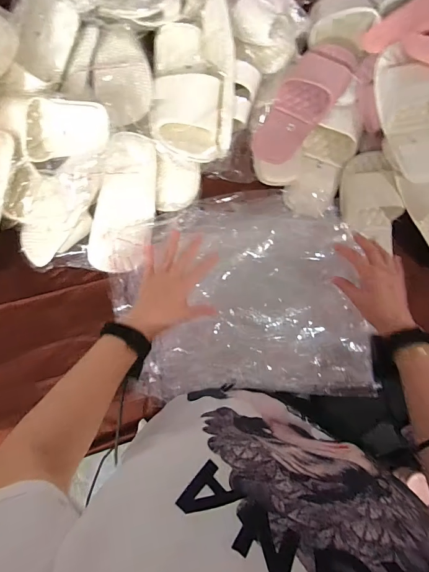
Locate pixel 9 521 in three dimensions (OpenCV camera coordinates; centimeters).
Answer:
(-14.3, 16.4, 24.8)

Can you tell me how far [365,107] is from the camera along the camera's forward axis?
0.61 m

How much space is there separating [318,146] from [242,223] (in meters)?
0.20

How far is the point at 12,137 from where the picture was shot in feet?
1.81

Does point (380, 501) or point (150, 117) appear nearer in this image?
point (380, 501)

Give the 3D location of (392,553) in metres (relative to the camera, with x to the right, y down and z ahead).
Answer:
(0.121, 0.181, 0.240)

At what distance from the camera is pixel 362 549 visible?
0.791 feet

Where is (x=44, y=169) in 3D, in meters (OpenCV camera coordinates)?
(-0.286, -0.196, 0.595)

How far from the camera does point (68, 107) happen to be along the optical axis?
0.56 m

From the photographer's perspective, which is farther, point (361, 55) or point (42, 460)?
point (361, 55)

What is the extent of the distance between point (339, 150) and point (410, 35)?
0.719 feet

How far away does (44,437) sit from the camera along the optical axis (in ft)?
1.17

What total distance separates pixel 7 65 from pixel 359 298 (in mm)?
658

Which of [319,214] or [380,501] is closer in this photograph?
[380,501]

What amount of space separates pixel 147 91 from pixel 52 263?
335 mm

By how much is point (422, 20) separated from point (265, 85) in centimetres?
28.3

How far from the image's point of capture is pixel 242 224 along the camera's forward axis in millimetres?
640

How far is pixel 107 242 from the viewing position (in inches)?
23.16

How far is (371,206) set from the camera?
0.65 m

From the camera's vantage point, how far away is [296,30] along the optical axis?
59.1 centimetres

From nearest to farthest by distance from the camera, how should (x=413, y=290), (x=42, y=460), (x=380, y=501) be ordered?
(x=380, y=501), (x=42, y=460), (x=413, y=290)

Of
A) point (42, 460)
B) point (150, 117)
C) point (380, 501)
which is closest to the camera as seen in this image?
point (380, 501)

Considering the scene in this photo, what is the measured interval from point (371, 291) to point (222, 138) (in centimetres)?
34.8
